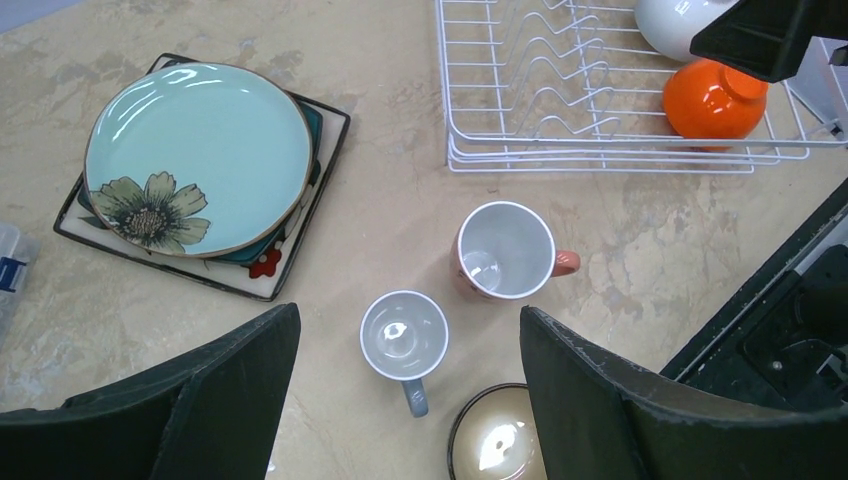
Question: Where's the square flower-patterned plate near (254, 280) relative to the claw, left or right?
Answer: left

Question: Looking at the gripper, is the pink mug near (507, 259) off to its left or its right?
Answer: right

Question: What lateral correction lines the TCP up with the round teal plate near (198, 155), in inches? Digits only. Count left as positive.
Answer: +8.4

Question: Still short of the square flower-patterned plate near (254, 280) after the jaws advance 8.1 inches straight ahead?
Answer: no

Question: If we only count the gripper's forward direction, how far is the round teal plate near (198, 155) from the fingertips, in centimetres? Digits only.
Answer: 25.4

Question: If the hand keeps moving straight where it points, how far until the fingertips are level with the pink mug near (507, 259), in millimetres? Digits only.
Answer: 190

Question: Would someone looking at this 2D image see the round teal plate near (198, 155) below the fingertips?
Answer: no

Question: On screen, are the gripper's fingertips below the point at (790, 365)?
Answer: no

